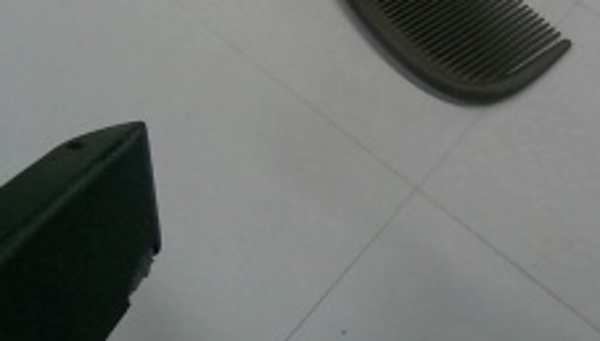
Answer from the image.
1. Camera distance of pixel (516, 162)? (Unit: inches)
7.1
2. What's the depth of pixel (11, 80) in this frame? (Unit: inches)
9.7
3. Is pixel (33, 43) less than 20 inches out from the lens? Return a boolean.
True
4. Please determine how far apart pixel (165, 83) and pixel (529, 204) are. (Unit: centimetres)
14.1
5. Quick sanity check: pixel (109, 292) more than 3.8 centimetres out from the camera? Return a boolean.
True
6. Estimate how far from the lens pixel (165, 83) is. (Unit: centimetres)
22.8
